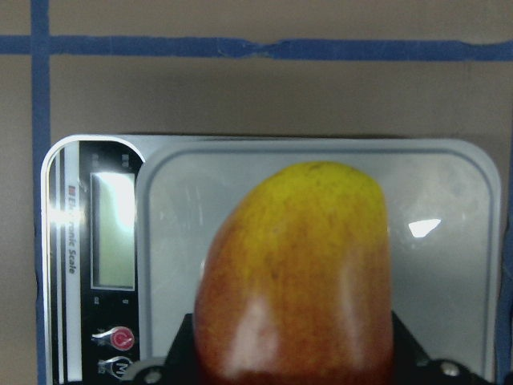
To aim the arm at the scale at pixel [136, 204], jog it 7.3 cm left and 4.9 cm up.
Right now, the mango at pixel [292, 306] is 3.9 cm from the gripper tips.
The approach depth from the fingertips to the scale is about 2.8 cm.
